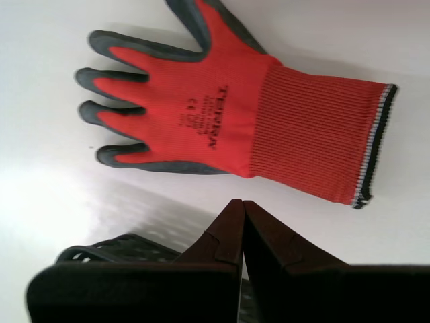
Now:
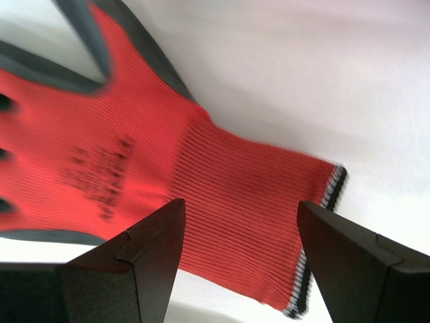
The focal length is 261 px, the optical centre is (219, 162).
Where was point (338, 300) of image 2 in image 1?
on the gripper
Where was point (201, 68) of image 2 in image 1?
[279, 46]
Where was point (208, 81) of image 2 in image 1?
[284, 57]
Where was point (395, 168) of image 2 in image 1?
out of view
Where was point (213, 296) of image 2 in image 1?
hidden
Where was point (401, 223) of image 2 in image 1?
out of view
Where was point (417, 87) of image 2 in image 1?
out of view
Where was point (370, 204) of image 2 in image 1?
[412, 159]
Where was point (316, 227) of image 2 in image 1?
on the gripper
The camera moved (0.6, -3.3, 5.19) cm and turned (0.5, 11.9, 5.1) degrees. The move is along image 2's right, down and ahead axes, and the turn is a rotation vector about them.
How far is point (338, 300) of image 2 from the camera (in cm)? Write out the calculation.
Same point in image 1: it moves with the camera, so can't triangulate
Depth by eye ≈ 7.6 cm
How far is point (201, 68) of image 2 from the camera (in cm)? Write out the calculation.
Same point in image 1: (279, 46)
Lens distortion: small
Corrected for the turn = (279, 46) rotated by (-0.5, -11.9, -5.1) degrees = (214, 49)
Parallax in y = 49 - 68 = -19 px
Pixels from centre = 49 - 162 = -113 px
Depth = (focal length · move down - pixels from centre · move ahead) / parallax = (261 · (-3.3) - (-113) · 5.19) / (-19) = (-861.3 - (-586.47)) / (-19) = -274.83 / (-19) = 14.5 cm
